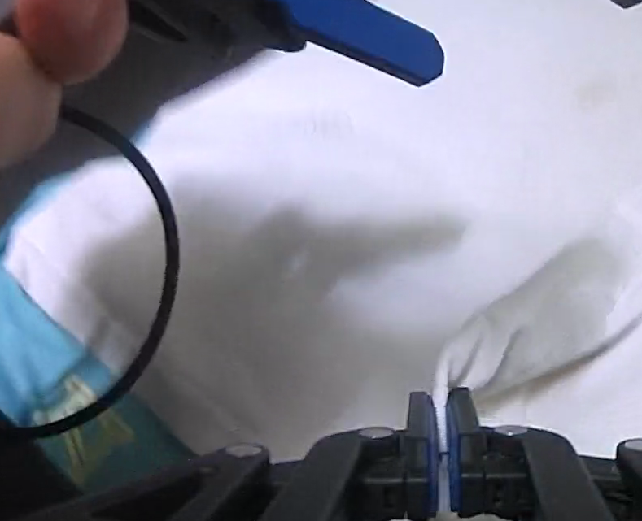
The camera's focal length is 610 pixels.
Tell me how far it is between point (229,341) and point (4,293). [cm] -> 11.5
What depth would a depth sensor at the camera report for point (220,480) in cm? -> 8.1
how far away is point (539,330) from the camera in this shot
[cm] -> 17.7
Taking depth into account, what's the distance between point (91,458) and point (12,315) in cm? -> 8.1
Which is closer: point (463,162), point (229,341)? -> point (229,341)
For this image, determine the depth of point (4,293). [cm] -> 25.1
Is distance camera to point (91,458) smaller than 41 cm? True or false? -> true
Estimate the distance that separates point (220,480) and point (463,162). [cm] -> 23.3
